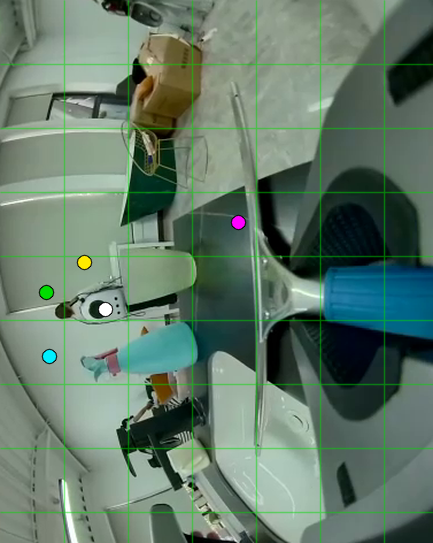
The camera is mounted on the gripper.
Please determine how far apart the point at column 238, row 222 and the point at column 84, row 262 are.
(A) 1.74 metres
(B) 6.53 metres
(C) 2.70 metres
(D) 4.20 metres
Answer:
C
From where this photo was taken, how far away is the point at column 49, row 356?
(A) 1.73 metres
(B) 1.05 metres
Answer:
A
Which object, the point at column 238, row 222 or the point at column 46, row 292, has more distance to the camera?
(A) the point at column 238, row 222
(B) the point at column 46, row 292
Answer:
B
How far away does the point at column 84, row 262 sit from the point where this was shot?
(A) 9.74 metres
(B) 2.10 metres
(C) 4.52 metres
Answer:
B
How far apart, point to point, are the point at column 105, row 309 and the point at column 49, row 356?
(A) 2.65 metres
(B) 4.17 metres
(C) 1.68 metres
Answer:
C
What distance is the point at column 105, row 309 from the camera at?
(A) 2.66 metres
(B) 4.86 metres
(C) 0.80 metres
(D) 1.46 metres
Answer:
D
